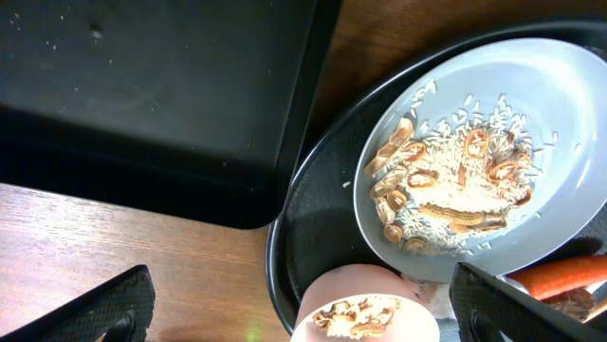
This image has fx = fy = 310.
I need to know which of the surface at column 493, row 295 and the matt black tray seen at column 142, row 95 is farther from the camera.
The matt black tray seen at column 142, row 95
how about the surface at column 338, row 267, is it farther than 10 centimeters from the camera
Yes
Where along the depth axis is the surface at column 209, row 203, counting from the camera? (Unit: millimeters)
217 millimeters
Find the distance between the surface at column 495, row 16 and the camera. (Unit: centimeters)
18.7 centimeters
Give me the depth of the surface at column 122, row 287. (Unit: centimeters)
8.0 centimeters
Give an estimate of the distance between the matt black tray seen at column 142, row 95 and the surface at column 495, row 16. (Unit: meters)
0.228 meters
